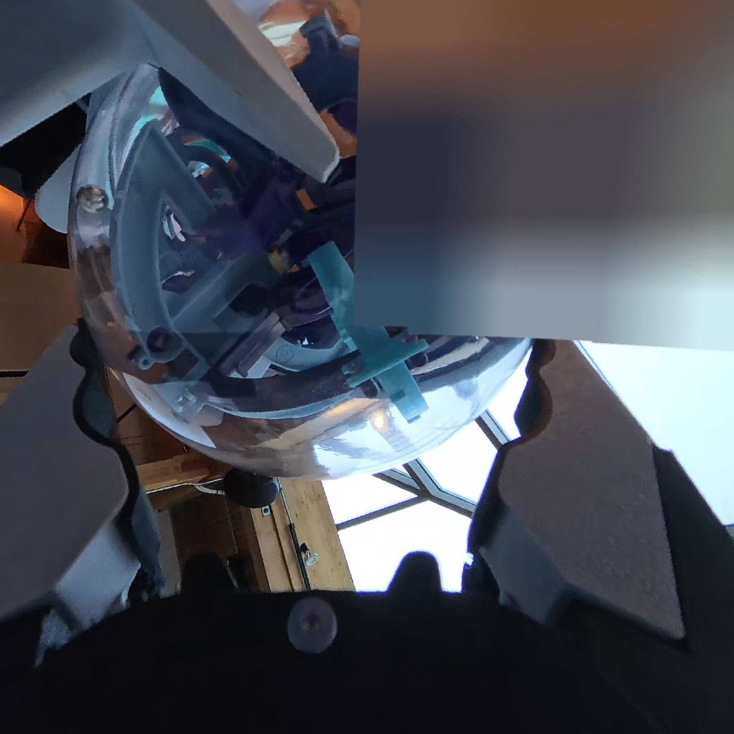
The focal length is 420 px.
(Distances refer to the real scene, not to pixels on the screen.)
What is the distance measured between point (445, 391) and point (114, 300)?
0.089 metres

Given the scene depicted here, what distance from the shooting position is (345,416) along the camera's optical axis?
0.108 metres

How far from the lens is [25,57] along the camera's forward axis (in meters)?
0.059

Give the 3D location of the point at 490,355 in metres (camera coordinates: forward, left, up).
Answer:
(0.114, -0.031, 0.004)

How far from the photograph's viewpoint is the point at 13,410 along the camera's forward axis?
79 millimetres

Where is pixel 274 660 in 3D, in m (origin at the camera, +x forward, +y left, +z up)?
(0.049, 0.011, -0.033)

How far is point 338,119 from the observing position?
0.316ft

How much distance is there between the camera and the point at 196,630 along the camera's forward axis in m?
0.051

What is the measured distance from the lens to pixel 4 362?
12.567 feet

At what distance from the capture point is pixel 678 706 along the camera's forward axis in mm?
55

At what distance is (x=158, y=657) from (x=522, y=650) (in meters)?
0.042

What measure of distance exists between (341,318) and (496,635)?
0.219ft

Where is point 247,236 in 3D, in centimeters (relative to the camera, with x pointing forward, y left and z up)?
(9.7, 3.0, 3.3)

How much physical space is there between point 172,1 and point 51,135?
4.73 inches

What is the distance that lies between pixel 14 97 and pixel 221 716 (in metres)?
0.092

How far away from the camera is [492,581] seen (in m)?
0.089

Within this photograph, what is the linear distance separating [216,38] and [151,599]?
82 mm

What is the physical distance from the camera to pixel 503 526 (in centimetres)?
7.3
